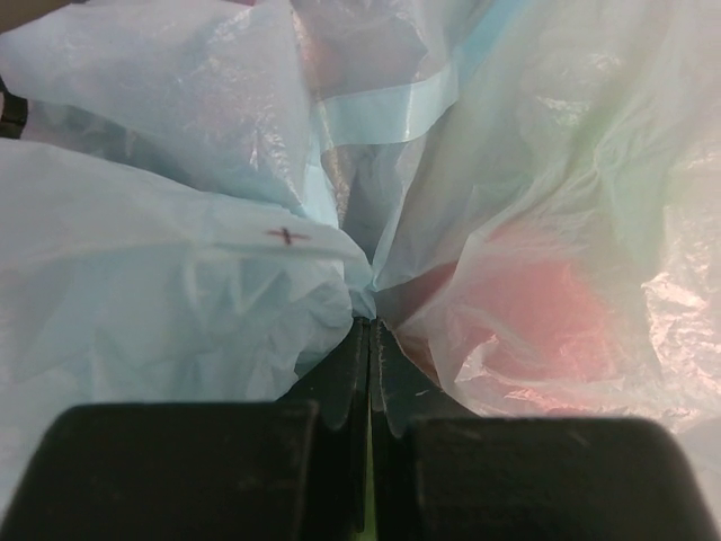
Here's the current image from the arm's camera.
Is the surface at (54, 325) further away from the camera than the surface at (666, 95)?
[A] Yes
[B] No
B

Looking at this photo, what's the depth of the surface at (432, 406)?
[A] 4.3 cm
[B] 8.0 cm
B

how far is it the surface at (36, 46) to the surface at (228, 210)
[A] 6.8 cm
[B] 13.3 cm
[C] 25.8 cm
A

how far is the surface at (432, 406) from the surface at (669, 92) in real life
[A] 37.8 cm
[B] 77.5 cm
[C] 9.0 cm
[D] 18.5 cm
D

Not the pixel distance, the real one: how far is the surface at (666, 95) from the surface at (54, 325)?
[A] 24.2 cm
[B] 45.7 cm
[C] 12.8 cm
A

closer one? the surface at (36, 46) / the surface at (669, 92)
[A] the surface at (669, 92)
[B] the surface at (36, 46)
B

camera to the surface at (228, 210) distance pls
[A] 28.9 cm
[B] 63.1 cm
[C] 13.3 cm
C

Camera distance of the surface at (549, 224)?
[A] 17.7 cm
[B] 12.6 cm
A

